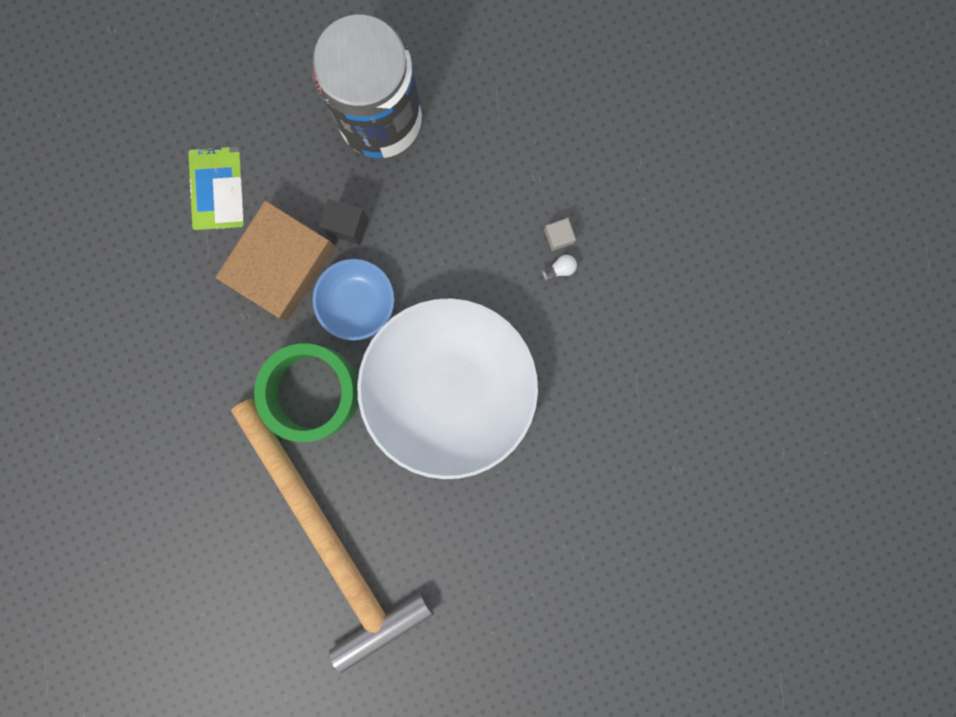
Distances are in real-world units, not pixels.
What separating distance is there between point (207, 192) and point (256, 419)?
0.249 meters

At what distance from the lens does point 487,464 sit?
765 millimetres

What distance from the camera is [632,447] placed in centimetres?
80.9

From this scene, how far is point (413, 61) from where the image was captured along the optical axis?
0.825m

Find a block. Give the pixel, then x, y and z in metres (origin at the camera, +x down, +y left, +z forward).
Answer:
(560, 234), at (-0.128, -0.085, 0.793)

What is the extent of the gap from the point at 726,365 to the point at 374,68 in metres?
0.460

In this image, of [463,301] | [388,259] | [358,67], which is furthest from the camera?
[388,259]

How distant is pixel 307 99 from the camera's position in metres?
0.823

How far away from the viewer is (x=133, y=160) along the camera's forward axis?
82.1 cm

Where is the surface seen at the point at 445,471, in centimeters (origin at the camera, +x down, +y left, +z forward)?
(11.3, 3.2, 77.1)

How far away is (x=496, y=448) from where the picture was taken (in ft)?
2.559

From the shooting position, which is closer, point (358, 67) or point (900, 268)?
point (358, 67)

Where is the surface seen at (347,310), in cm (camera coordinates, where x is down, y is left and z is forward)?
(-5.1, 13.7, 81.1)

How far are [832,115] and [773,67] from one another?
0.081m

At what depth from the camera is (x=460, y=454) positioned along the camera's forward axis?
2.593ft

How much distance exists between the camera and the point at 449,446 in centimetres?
79.8

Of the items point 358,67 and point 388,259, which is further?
point 388,259

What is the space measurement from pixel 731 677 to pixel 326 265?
0.605 m
